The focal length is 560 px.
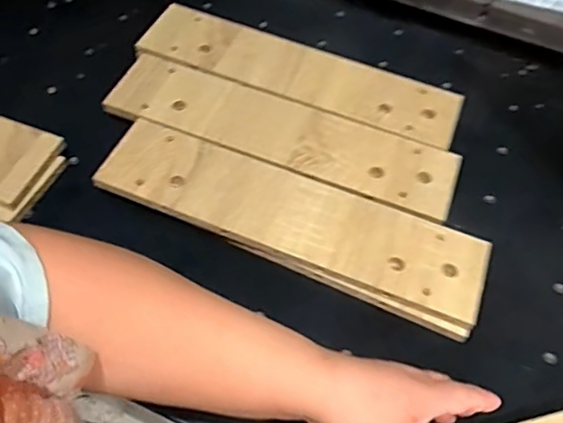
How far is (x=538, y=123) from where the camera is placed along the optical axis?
0.679 m

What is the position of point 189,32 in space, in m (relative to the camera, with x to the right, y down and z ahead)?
(-0.114, -0.220, 0.685)

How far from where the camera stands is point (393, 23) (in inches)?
30.03

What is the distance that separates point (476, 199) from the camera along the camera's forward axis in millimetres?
593

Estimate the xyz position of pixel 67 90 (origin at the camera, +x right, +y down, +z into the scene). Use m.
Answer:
(-0.249, -0.141, 0.644)

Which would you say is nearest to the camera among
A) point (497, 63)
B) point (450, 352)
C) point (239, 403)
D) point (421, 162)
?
point (239, 403)

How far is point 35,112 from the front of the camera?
2.016 feet

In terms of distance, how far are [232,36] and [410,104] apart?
0.768ft

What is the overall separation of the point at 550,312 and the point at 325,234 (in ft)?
0.722

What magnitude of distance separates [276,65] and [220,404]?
431 millimetres

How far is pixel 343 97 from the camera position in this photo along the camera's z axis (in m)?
0.633

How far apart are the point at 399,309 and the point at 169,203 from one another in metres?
0.237

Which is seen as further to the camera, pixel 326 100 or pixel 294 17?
pixel 294 17

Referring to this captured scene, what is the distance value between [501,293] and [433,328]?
7.7 centimetres

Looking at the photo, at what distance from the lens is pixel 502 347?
50.2 centimetres

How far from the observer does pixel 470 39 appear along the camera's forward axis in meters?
0.743

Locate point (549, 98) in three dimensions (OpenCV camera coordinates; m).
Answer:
(0.333, -0.141, 0.706)

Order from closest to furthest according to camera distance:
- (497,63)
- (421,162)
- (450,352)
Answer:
(450,352) < (421,162) < (497,63)

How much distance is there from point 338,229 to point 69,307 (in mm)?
289

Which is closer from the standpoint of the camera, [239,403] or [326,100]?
[239,403]

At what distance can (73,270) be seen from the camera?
12.74 inches

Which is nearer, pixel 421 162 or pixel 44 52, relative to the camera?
pixel 421 162

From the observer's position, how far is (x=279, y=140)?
23.12 inches
